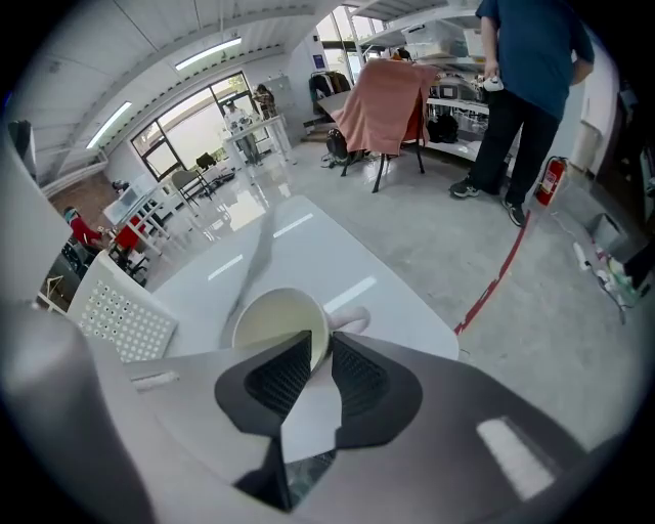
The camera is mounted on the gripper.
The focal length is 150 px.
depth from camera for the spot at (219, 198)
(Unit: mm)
2340 mm from the camera.
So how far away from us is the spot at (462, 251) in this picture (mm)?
The depth is 638 mm.
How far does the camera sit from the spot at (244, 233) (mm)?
It's roughly 398 mm from the lens.
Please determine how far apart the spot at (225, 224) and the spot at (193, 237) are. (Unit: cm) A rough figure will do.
58 cm or so.
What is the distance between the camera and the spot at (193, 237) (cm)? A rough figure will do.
Close to 161 cm.
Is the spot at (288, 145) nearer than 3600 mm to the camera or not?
Yes.
